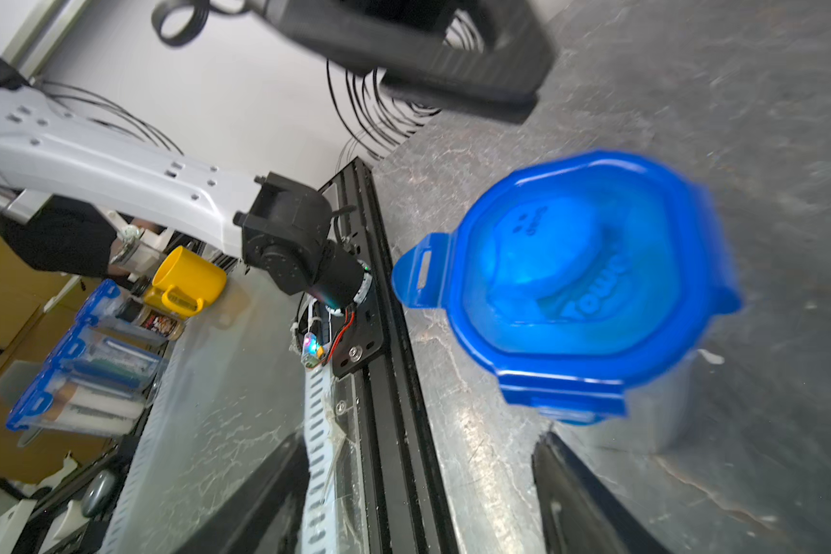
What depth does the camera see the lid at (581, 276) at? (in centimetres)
10
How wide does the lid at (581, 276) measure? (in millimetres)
82
